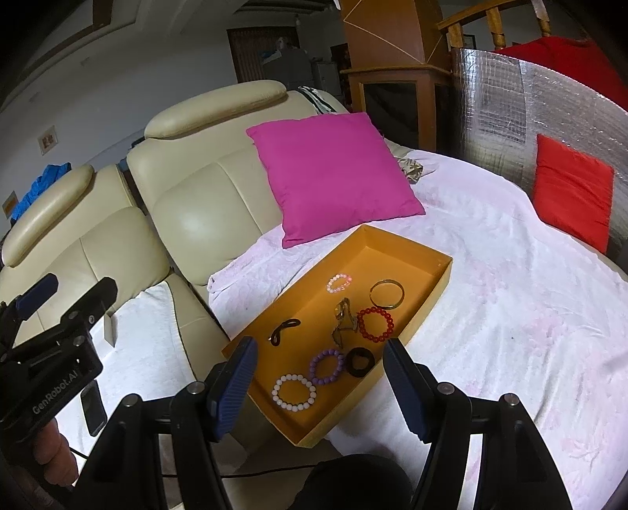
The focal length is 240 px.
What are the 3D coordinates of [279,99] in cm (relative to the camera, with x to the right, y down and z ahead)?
(-14.4, -66.5, 71.9)

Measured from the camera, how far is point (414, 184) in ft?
2.256

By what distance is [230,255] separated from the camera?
0.587 m

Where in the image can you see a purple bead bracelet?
[326,367]

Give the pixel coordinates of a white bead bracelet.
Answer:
(294, 392)

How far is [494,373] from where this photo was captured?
26.8 cm

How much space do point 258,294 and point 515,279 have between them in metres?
0.548

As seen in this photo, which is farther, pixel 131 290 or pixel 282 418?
pixel 131 290

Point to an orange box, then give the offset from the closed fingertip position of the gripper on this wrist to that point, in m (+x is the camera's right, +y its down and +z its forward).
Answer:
(397, 243), offset (0.149, -0.099, 0.309)

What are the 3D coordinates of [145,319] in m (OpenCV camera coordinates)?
(-0.423, 0.106, 0.476)

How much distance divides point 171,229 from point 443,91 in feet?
3.958

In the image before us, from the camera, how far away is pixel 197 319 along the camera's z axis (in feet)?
1.623

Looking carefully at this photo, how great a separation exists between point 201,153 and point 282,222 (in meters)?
0.337

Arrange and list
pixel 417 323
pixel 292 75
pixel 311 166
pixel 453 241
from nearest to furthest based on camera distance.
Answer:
pixel 417 323
pixel 453 241
pixel 311 166
pixel 292 75

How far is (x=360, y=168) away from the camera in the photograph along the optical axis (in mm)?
561

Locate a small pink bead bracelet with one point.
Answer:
(338, 283)

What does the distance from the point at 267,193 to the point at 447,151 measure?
0.901 m

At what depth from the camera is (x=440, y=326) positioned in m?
0.349

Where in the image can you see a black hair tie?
(359,362)

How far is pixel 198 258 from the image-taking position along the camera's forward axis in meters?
0.569

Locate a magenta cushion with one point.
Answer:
[334, 173]

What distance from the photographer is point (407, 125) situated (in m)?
0.857

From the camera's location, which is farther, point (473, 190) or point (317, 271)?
point (473, 190)
